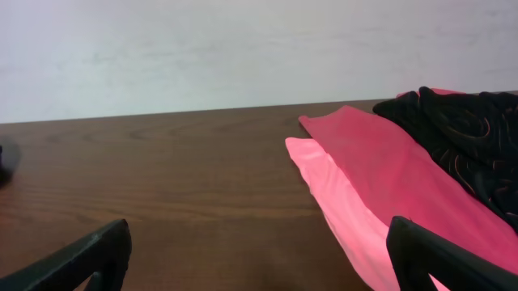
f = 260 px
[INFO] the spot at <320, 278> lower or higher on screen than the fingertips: lower
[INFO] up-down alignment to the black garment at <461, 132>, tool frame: down 7.8cm
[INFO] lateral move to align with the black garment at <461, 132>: right 31.3cm
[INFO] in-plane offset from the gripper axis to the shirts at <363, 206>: right 12.6cm / down 12.7cm
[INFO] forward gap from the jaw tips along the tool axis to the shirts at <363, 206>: 18.4cm
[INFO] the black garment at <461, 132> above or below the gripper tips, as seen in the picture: above
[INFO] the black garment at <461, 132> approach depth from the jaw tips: 30.1cm
